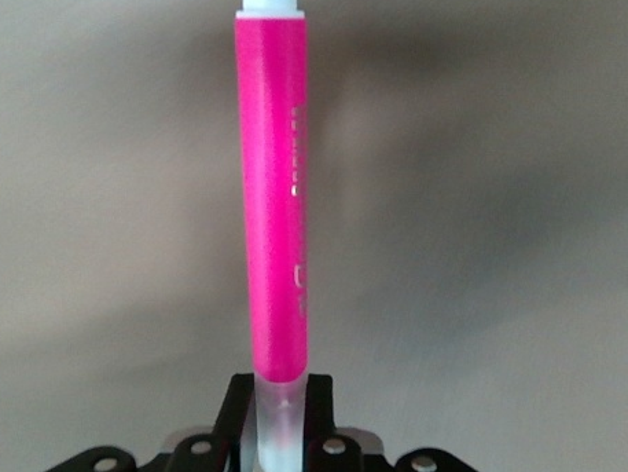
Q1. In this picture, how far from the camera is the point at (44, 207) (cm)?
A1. around 16.3 centimetres

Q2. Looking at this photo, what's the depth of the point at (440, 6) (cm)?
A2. around 14.1 centimetres

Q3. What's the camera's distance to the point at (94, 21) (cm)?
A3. around 13.7 centimetres

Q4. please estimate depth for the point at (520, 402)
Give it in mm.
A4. around 215 millimetres

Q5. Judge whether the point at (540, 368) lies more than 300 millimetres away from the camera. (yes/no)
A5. no

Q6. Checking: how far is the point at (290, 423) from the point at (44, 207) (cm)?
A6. around 9.9 centimetres

